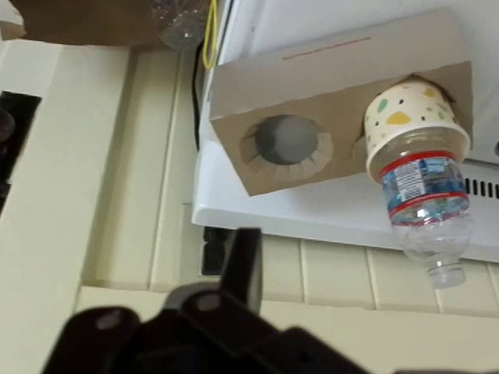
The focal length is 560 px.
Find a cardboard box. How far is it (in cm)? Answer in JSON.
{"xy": [315, 80], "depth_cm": 46.0}
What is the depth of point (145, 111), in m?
0.728
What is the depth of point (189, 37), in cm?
66.6
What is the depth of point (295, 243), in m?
0.657
